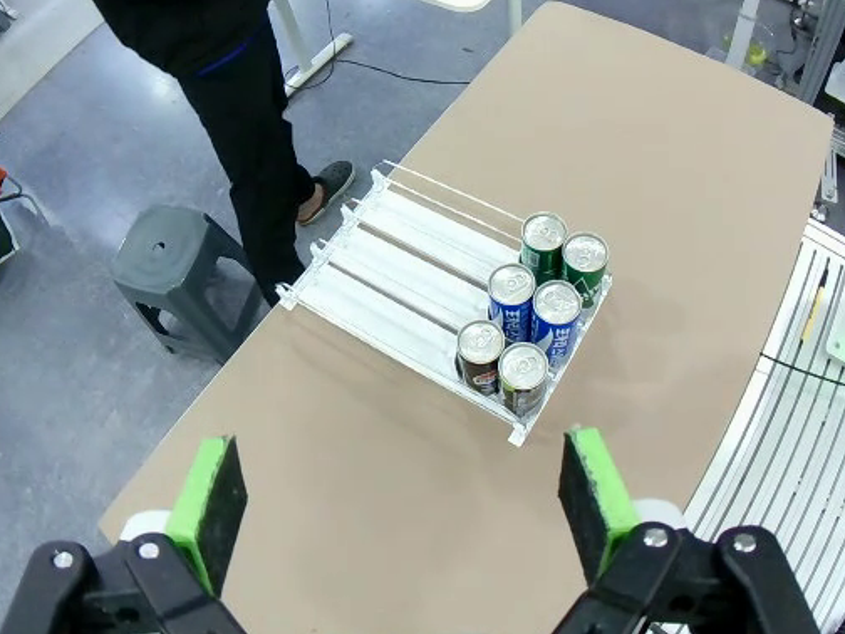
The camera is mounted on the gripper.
Prompt: Keeping the blue can at (x=555, y=311) where it is, which way must the grey stool at (x=171, y=250) be moved to reach it, right or left?
Response: right

Prompt: camera-relative depth of the blue can at (x=555, y=311) versus the grey stool at (x=171, y=250): farther or closer?
Response: closer

Prompt: if the fingers only open to 0.03 m, is the blue can at (x=555, y=311) too wide for them? (Y/N)
Response: Y

